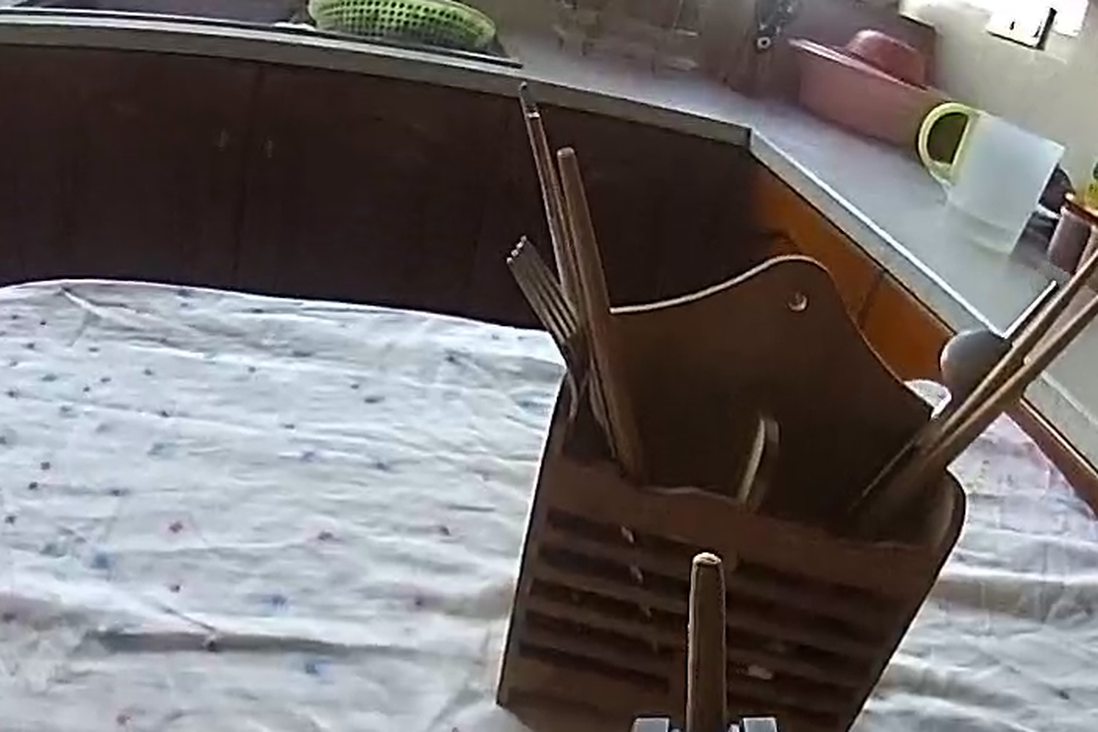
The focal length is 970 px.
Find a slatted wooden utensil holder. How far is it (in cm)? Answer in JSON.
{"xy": [824, 607], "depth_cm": 36.9}
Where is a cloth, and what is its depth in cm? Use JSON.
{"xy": [122, 714], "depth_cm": 32.3}
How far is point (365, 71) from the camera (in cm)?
121.3
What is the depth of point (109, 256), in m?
1.237
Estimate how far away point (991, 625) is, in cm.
55.0
